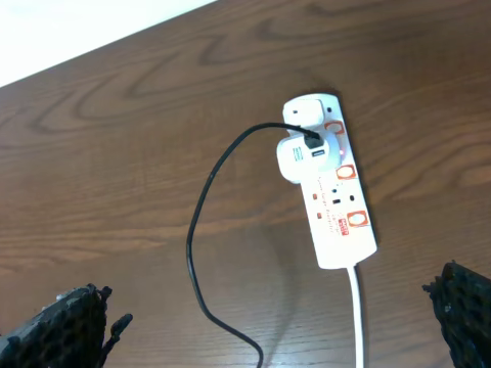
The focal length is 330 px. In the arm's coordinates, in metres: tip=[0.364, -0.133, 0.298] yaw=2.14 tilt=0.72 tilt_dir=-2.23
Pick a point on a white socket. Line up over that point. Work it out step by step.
White socket: at (332, 194)
Spot straight below the gripper: (335, 275)
Offset right in the picture ≈ 0.004 m
Offset up in the picture ≈ 0.088 m
Picture right, in the arm's axes = (cos(yaw), sin(yaw)) = (cos(2.14), sin(2.14)) = (-0.539, 0.842)
Picture up, in the arm's axes = (-sin(yaw), cos(yaw)) = (-0.842, -0.539)
Move = offset right × picture right + offset up × picture up = 0.004 × (-0.539, 0.842) + 0.088 × (-0.842, -0.539) = (-0.076, -0.044) m
Target = tip + move = (0.364, -0.133) + (-0.076, -0.044) = (0.288, -0.177) m
Distance to move = √((-0.076)² + (-0.044)²) = 0.088 m
Already lined up (within 0.02 m)? 0.088 ≥ 0.02, so no
